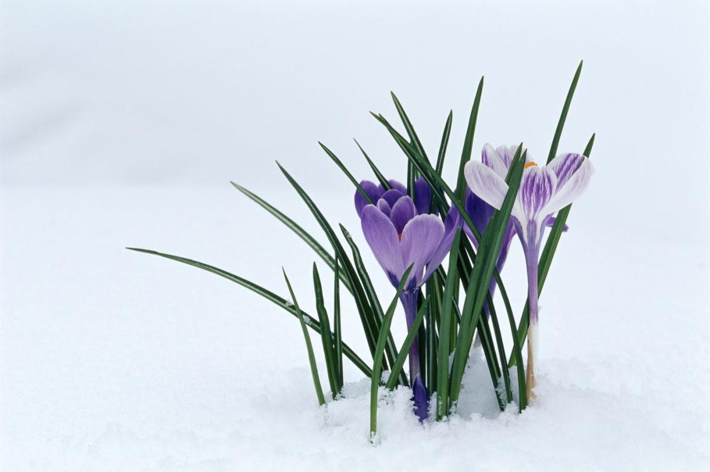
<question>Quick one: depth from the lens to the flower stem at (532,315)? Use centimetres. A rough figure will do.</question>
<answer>51 centimetres or so.</answer>
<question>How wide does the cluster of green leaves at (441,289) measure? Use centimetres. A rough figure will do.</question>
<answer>My estimate is 19 centimetres.</answer>
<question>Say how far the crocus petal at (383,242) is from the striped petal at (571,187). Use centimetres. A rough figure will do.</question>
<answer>Roughly 8 centimetres in a straight line.</answer>
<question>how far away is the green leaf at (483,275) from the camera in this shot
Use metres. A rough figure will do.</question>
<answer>The green leaf at (483,275) sits about 0.49 metres away.</answer>
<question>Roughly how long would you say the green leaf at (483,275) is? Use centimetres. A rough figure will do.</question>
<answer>Around 12 centimetres, longest side.</answer>
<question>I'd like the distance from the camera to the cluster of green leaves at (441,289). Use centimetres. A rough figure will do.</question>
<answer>It's about 56 centimetres away.</answer>
